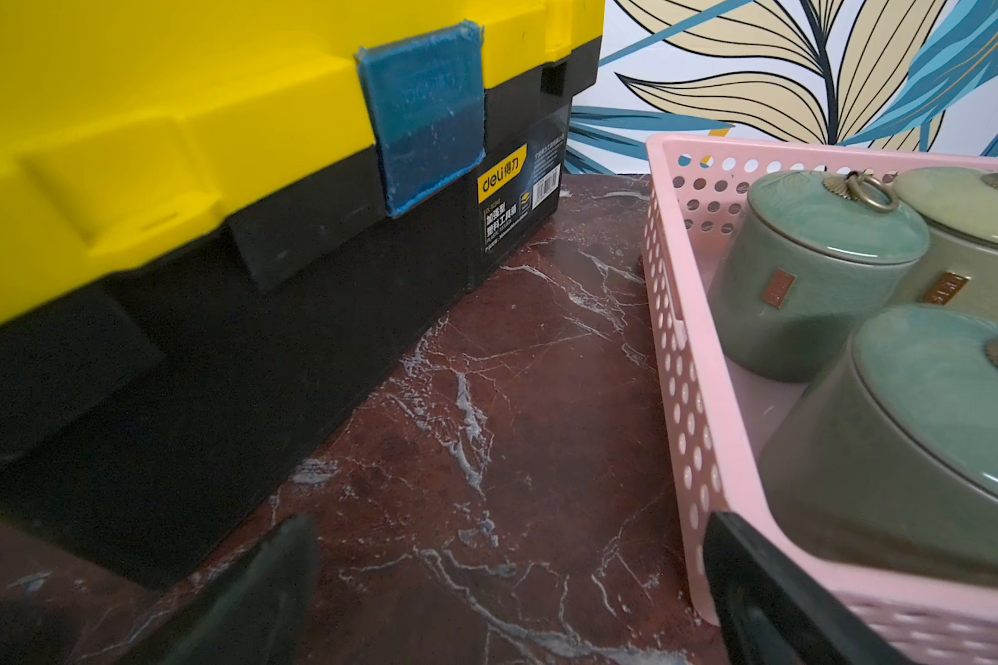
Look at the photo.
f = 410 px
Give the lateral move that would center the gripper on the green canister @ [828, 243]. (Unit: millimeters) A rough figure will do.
Right by 147 millimetres
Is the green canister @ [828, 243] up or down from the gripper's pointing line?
Up
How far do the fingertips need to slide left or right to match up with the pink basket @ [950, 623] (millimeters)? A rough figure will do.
Right by 114 millimetres
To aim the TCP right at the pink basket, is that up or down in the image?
Down
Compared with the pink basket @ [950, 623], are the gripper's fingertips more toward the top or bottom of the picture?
Top
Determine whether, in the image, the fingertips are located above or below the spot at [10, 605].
Above
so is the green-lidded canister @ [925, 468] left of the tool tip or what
Nope
